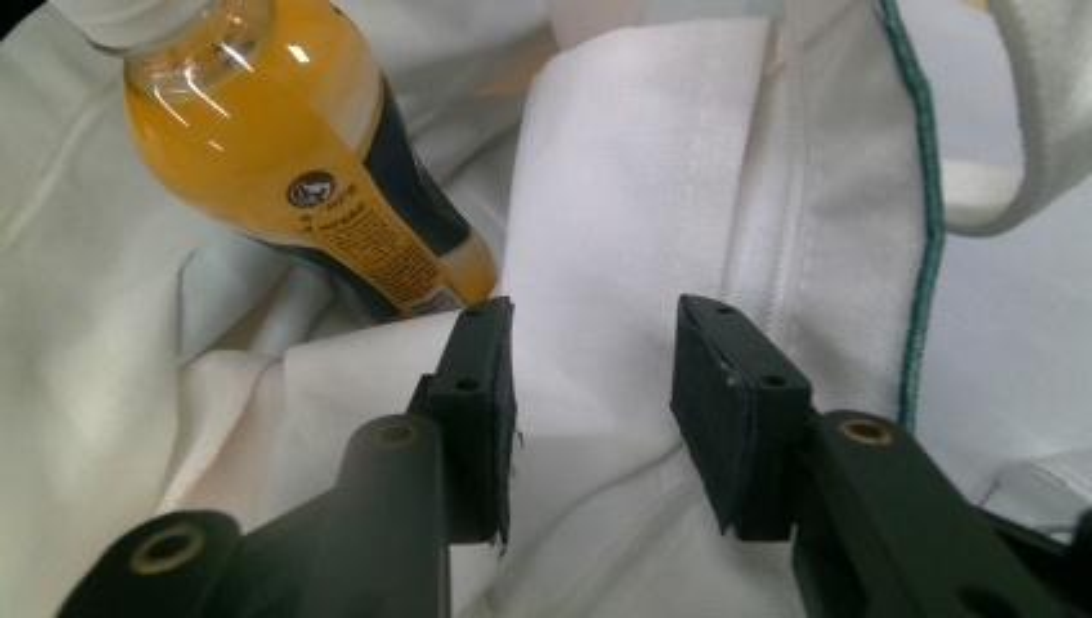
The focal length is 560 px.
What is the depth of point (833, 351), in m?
0.10
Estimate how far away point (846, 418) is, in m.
0.07
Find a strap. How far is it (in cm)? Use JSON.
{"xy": [1059, 57], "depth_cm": 7.7}
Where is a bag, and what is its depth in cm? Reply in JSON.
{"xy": [722, 173], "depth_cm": 11.6}
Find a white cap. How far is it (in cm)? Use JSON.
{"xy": [130, 32], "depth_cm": 9.9}
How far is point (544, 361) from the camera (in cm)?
13.3
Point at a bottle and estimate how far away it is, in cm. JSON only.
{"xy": [258, 101], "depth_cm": 11.5}
